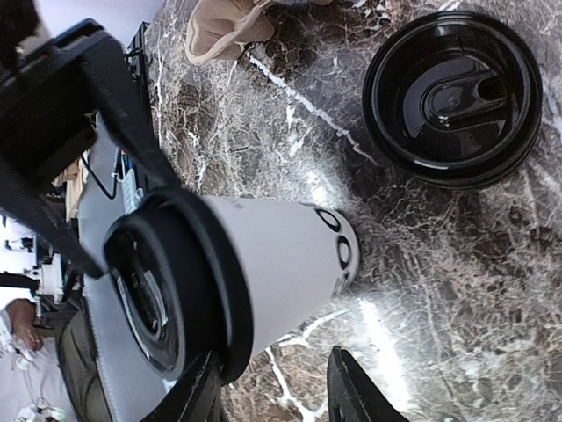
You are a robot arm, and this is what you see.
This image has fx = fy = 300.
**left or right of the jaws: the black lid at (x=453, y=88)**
right

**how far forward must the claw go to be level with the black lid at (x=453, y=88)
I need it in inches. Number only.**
2.9

